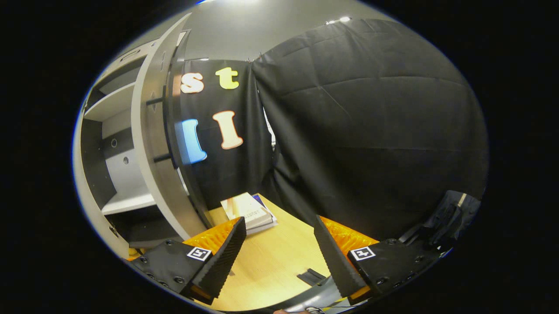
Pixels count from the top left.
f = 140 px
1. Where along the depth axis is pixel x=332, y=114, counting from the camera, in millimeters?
Roughly 600 mm from the viewpoint.
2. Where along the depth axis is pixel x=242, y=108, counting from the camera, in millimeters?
Roughly 978 mm from the viewpoint.
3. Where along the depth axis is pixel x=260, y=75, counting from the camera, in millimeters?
Roughly 925 mm from the viewpoint.
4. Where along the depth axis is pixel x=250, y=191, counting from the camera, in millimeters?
Roughly 1037 mm from the viewpoint.
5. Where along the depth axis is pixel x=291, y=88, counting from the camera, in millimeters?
Roughly 729 mm from the viewpoint.
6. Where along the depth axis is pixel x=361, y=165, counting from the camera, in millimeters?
Roughly 573 mm from the viewpoint.
